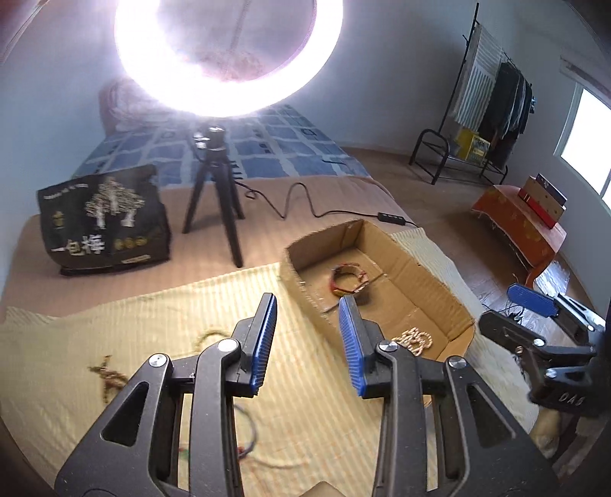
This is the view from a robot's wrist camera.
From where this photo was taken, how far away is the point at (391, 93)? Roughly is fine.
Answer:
Looks like 61 in.
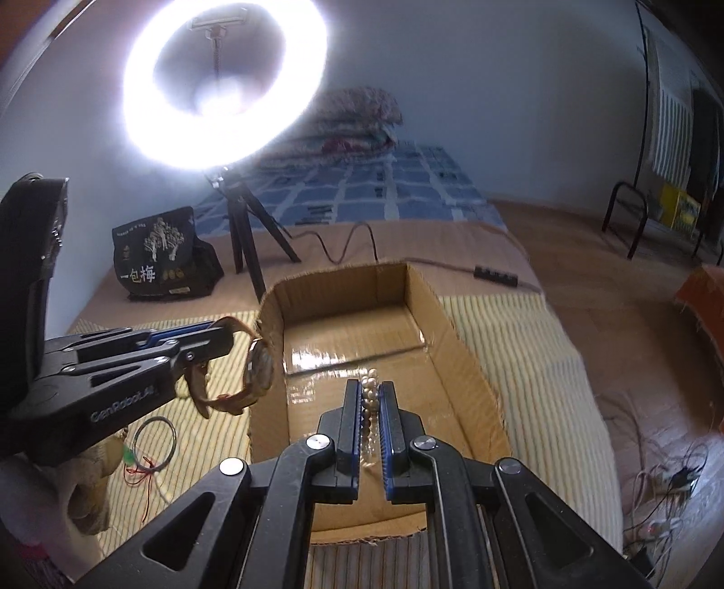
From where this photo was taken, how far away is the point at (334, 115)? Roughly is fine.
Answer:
Looks like 33 in.
